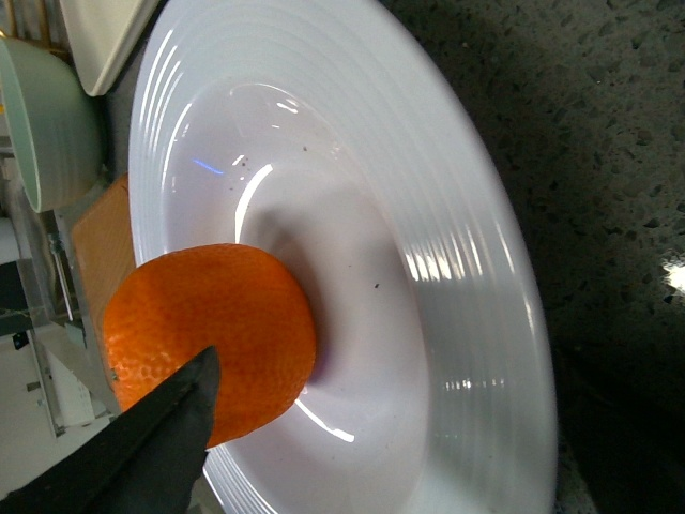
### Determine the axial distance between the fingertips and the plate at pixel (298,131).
64 millimeters

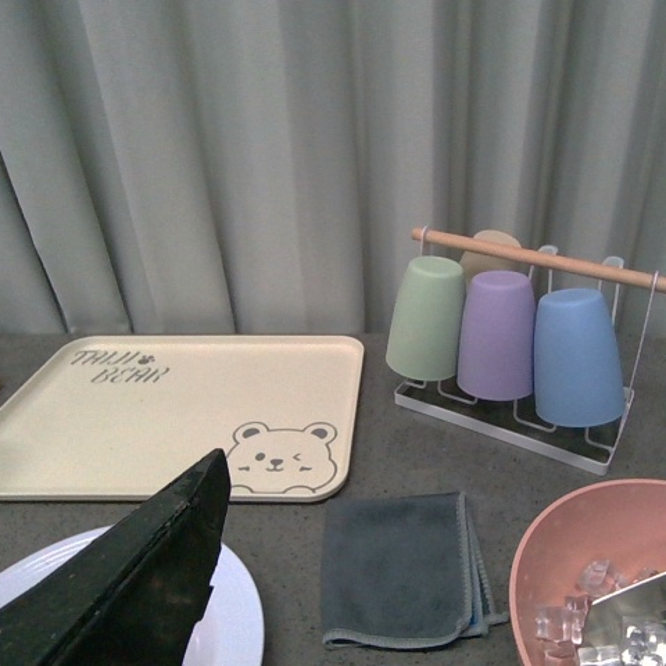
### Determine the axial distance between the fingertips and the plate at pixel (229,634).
138 millimeters

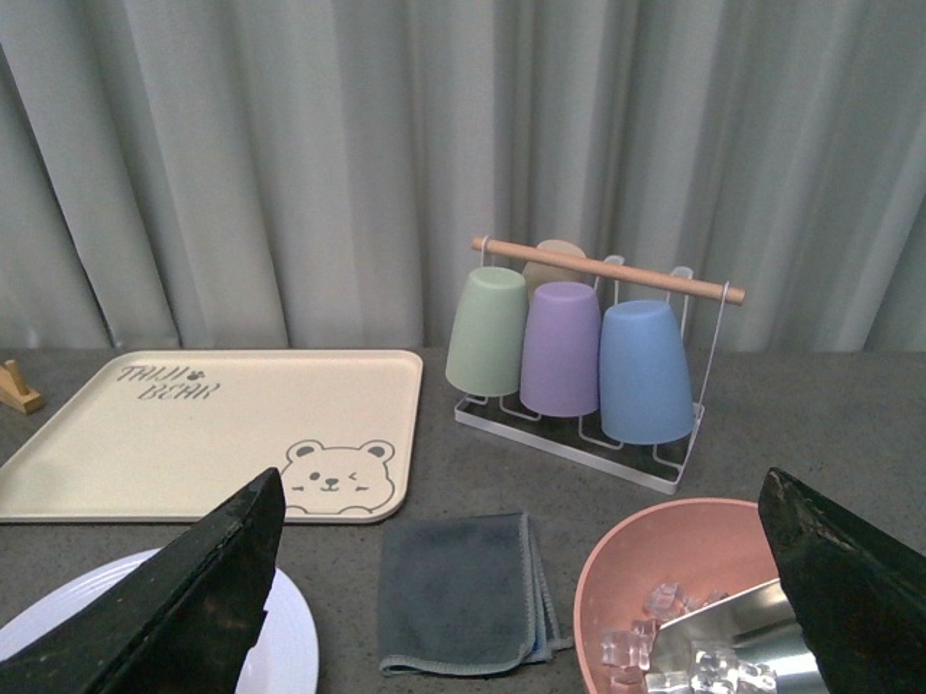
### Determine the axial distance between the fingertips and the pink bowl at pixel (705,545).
190 millimeters

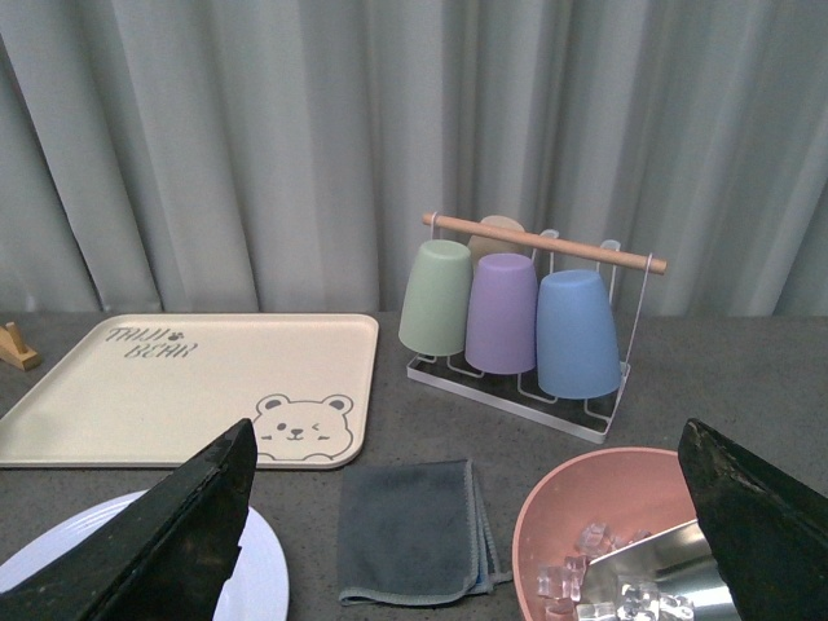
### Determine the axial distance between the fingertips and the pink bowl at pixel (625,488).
188 millimeters

